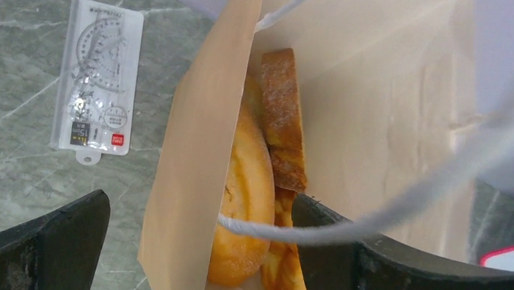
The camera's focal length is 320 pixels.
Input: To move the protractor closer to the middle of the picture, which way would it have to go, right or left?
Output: Right.
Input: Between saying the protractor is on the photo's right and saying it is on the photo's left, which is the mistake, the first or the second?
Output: The first.
